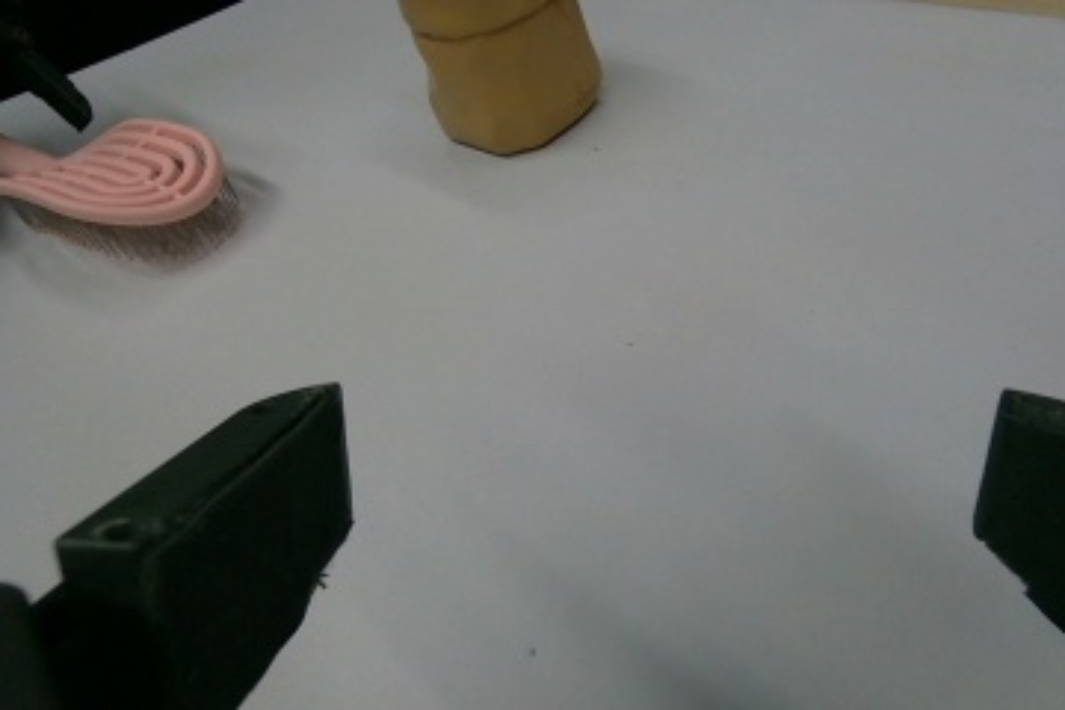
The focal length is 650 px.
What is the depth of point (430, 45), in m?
0.28
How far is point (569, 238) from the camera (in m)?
0.26
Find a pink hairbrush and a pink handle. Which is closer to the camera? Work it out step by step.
Pink hairbrush: pixel (137, 196), depth: about 27.9 cm
Pink handle: pixel (4, 155), depth: about 31.4 cm
Comparison: 27.9 < 31.4
Closer to the camera: pink hairbrush
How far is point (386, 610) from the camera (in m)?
0.17
